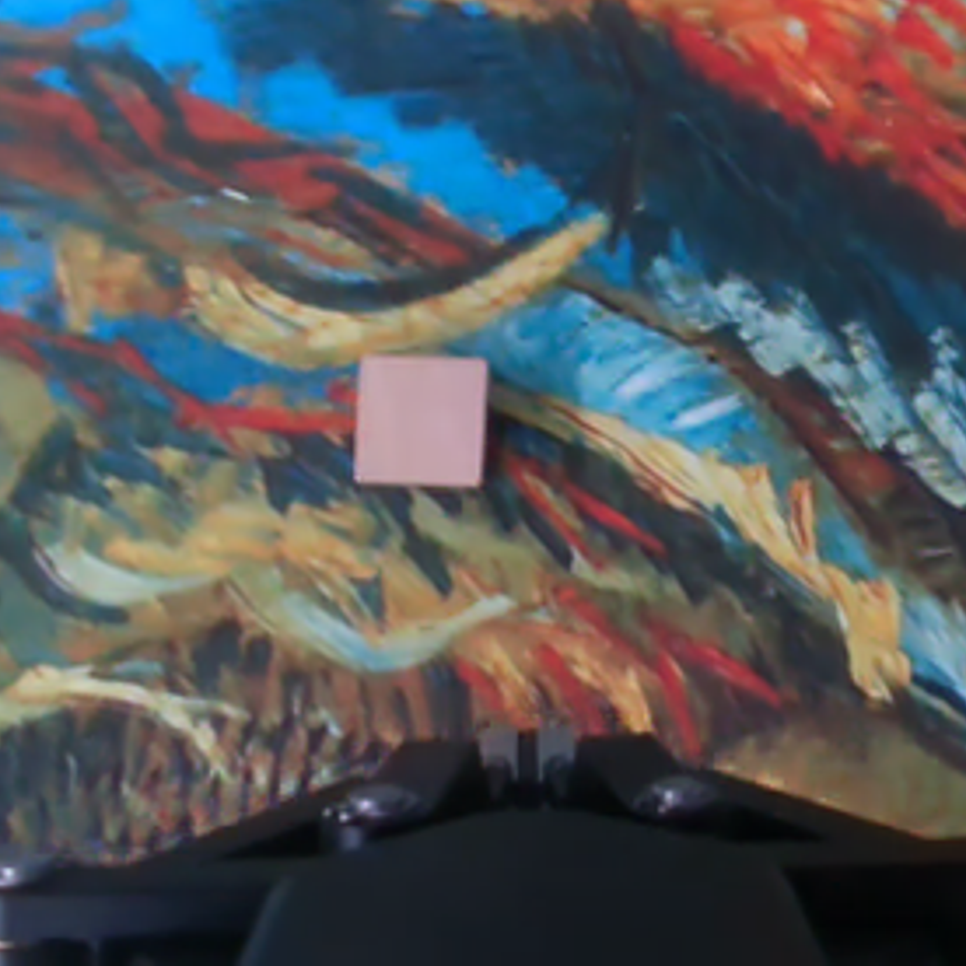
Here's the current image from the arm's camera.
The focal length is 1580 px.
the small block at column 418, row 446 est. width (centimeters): 2.9
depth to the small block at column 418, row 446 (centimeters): 36.4
